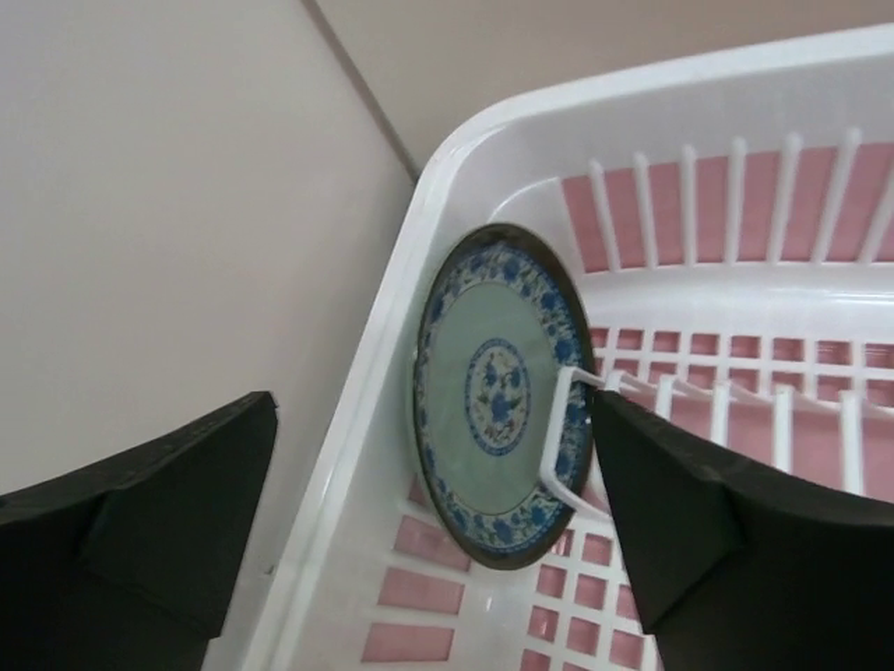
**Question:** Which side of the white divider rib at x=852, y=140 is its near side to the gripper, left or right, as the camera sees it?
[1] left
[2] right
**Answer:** [1] left

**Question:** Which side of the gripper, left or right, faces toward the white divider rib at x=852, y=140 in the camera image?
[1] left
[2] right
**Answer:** [2] right

